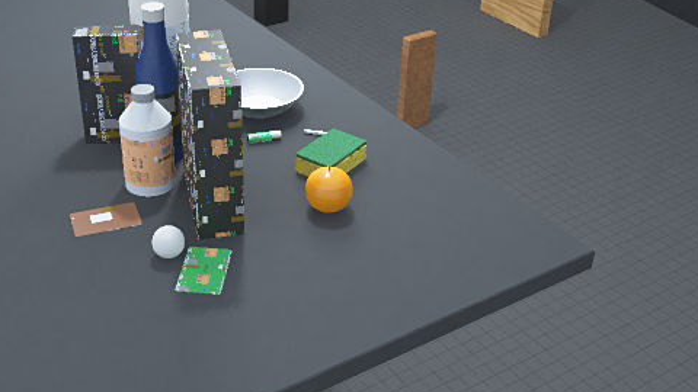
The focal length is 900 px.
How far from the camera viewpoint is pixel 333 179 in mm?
1159

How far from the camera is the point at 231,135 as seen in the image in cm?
105.7

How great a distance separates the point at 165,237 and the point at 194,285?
70 mm

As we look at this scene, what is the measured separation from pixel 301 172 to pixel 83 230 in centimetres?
31.2

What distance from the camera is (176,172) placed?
4.127ft

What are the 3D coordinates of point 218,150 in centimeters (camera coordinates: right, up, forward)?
(-15.5, 5.5, 106.3)

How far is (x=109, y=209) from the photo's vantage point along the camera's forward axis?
117.2 centimetres

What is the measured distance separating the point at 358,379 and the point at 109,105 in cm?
86.8

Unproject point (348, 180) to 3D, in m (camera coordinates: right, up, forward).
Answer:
(-0.001, 0.020, 1.172)

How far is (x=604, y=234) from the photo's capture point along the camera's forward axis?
2351 mm

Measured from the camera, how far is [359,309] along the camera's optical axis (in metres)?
1.033

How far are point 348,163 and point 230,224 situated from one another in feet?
0.719

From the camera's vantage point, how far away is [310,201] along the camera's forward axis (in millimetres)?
1172

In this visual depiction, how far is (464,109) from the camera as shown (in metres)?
2.889

